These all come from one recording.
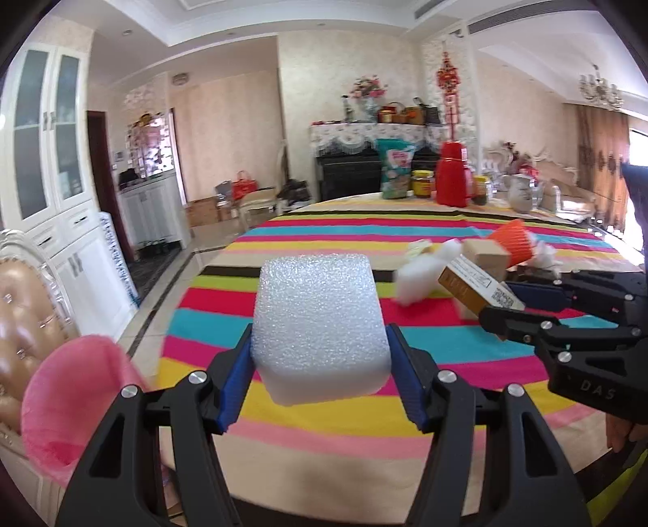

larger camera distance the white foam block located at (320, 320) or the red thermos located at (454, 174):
red thermos
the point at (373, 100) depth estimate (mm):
2256
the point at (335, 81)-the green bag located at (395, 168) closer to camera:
green bag located at (395, 168)
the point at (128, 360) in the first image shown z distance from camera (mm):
223
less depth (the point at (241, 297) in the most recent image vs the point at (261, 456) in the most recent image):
point at (261, 456) in the most recent image
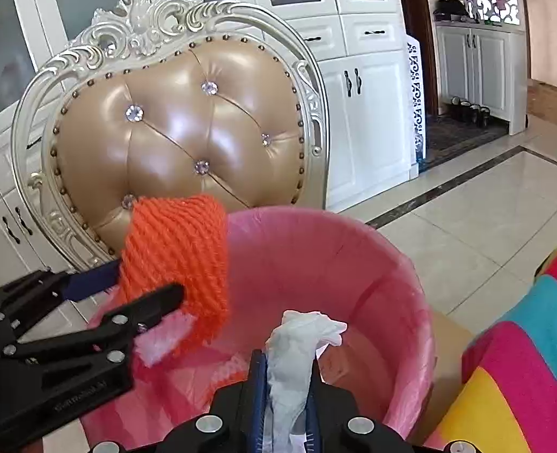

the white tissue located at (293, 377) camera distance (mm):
93
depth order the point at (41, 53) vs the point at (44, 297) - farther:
point at (41, 53)
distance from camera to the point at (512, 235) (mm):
1342
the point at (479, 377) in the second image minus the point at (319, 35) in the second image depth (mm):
-1104
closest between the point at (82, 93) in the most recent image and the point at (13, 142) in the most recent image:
point at (13, 142) in the most recent image
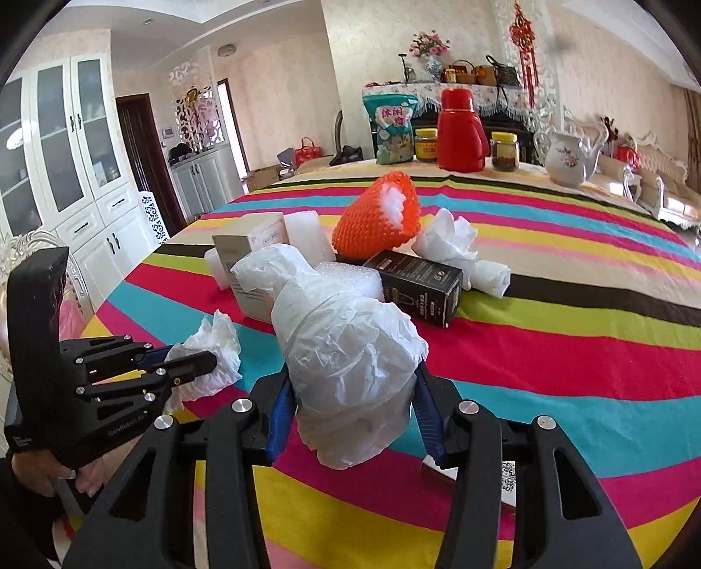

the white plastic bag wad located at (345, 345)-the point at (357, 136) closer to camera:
white plastic bag wad located at (345, 345)
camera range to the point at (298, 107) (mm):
3302
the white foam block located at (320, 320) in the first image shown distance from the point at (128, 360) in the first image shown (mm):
282
